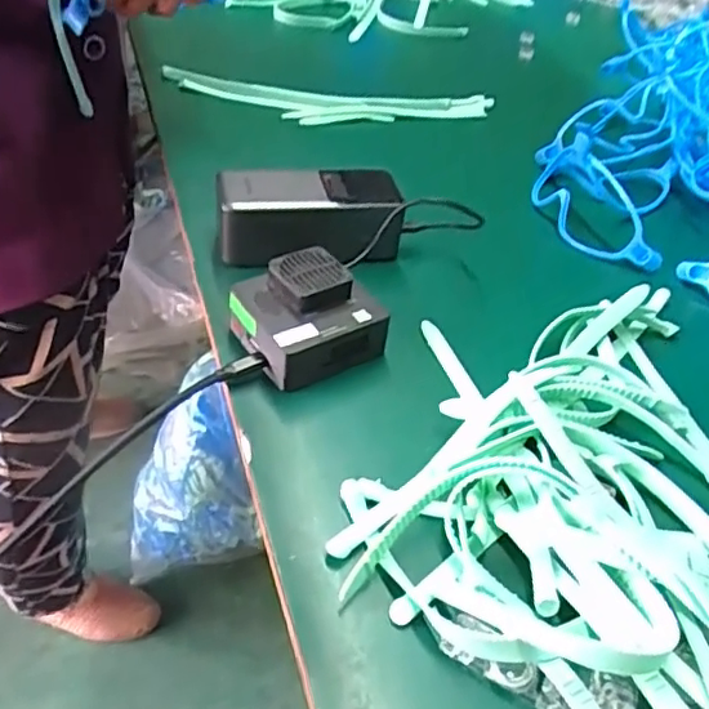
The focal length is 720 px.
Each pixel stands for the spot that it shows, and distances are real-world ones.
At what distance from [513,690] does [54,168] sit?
554 mm

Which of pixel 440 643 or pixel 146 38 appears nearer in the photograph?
pixel 440 643

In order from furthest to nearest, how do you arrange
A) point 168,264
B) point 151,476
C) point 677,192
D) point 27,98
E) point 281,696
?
point 168,264, point 151,476, point 281,696, point 677,192, point 27,98

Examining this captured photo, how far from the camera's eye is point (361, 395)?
0.442 m

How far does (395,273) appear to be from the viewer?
54.2 centimetres

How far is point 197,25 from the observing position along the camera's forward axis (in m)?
0.923

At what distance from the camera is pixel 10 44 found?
1.777ft

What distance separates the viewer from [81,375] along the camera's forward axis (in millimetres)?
722

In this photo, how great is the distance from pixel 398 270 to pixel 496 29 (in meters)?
0.571

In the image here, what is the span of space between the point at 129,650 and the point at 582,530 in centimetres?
89.2

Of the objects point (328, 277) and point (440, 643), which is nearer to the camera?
point (440, 643)

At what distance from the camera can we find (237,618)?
107.8 centimetres

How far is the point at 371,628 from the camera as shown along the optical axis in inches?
13.00

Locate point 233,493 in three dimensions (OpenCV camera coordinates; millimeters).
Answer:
(-173, 199, 1032)

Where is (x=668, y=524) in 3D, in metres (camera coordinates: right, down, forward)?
(0.170, 0.092, 0.390)

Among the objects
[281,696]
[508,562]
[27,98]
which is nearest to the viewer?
[508,562]

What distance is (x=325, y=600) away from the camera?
1.103 feet

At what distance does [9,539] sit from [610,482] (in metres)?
0.647

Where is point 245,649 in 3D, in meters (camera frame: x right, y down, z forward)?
(-0.159, 0.431, 1.054)

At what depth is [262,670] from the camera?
3.403 feet

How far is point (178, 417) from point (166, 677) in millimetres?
371

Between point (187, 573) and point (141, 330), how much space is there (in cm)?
54.9

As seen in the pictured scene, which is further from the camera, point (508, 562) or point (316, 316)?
point (316, 316)
